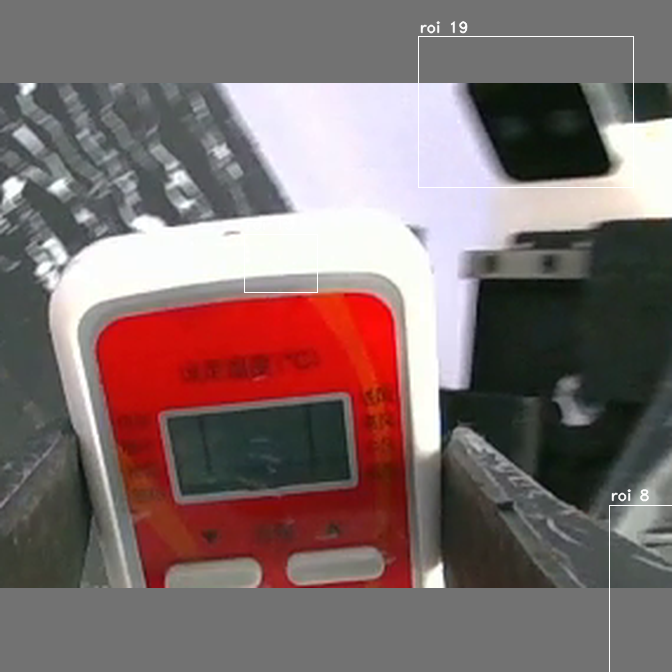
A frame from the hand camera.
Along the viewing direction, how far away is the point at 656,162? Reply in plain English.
The depth is 11.0 inches.

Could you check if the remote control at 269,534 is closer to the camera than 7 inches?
Yes

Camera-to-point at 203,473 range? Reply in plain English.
5.2 inches from the camera.

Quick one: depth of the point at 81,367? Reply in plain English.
Close to 4.9 inches.

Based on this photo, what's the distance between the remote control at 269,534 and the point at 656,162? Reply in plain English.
It comes to 7.6 inches.

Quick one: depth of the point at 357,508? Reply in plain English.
It's 5.4 inches away.

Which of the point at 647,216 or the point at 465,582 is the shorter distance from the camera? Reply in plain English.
It looks like the point at 465,582 is nearer.

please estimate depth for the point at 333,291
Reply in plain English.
Around 4.9 inches.

